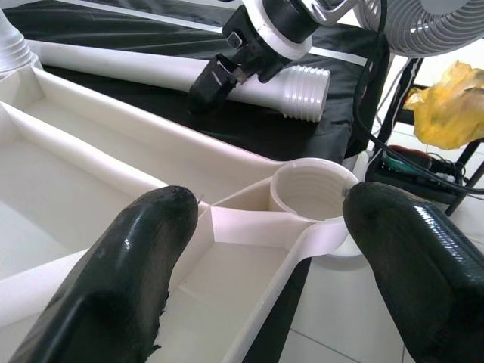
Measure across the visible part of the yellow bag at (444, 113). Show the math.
Physical size ≈ 20.5 cm
Edge pixels: (444, 70), (444, 150)
Size in the image = 150 - 70 = 80 px
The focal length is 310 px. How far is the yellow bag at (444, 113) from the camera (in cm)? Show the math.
Distance = focal length · physical size / size in the image = 310 · 20.5 / 80 = 79.4 cm
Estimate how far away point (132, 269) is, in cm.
6.1
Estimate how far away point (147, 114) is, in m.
0.261
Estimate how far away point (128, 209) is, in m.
0.075
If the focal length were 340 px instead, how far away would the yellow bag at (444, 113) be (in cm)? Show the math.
Distance = focal length · physical size / size in the image = 340 · 20.5 / 80 = 87.1 cm
